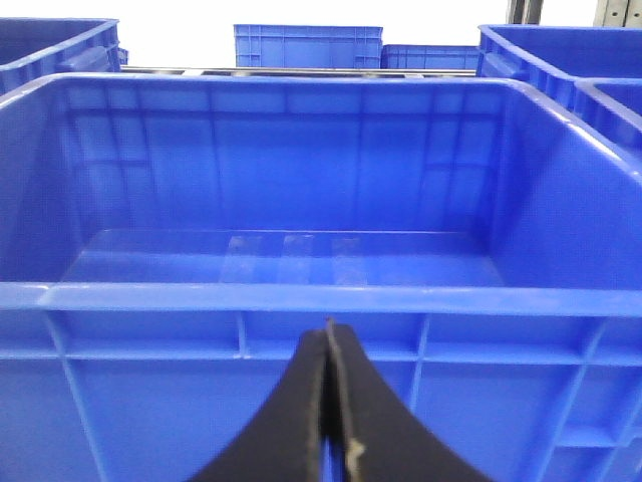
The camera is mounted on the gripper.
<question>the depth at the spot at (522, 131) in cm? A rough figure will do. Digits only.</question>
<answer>42</answer>
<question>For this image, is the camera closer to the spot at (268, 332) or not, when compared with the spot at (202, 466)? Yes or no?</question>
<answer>yes</answer>
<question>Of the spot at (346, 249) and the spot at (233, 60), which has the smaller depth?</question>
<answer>spot at (346, 249)</answer>
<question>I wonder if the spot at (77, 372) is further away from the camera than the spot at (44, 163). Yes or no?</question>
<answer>no</answer>
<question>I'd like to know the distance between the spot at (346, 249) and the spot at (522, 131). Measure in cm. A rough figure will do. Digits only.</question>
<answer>19</answer>
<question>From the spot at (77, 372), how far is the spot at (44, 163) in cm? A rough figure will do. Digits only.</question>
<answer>28</answer>
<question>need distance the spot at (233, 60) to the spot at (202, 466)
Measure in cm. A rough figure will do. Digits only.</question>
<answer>160</answer>
